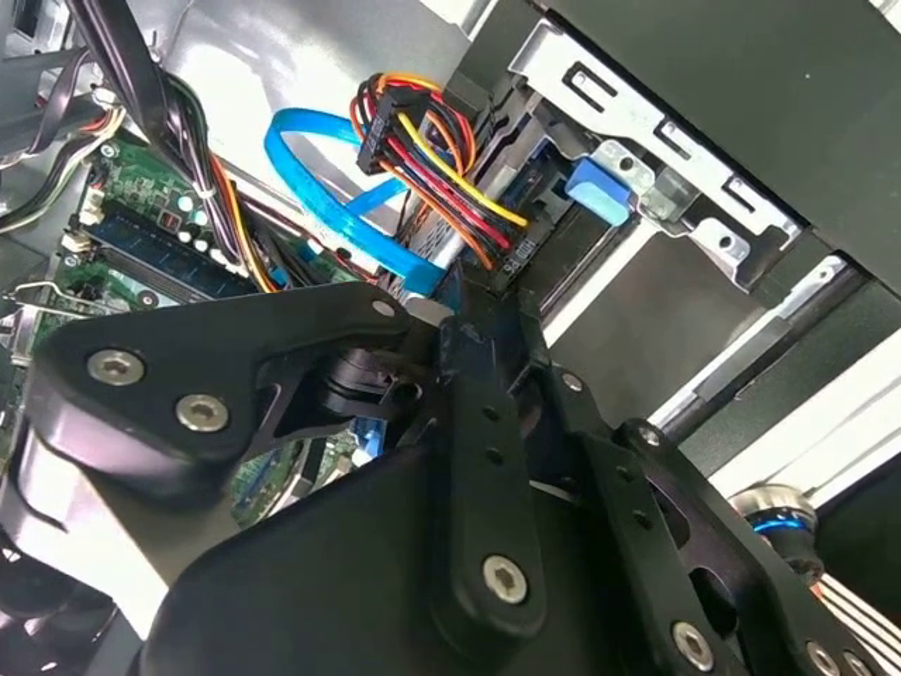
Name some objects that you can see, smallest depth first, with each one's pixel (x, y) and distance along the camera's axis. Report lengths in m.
blue plastic latch: [589, 185], 0.137 m
black cable bundle: [109, 28], 0.153 m
black cable bundle: [61, 96], 0.202 m
black cable bundle: [187, 117], 0.216 m
black cable bundle: [283, 255], 0.255 m
black cable bundle: [54, 176], 0.282 m
green motherboard: [87, 278], 0.313 m

